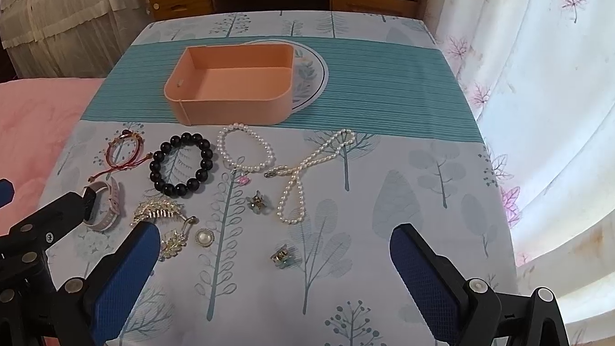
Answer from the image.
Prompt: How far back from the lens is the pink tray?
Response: 42.8cm

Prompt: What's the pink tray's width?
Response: 18.9cm

